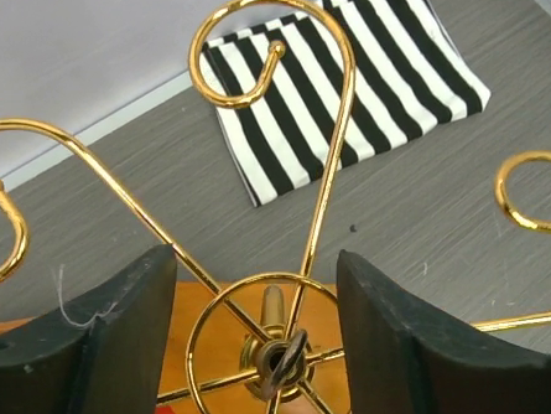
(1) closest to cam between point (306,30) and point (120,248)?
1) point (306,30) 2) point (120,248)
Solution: 2
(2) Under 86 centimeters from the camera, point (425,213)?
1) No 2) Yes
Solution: 2
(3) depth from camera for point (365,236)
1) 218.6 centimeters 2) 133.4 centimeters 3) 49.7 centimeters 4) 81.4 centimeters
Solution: 3
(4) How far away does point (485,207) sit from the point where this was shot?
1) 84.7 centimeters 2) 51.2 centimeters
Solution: 2
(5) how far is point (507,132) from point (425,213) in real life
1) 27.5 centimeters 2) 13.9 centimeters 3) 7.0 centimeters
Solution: 2
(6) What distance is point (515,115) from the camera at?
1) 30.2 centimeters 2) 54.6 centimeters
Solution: 2
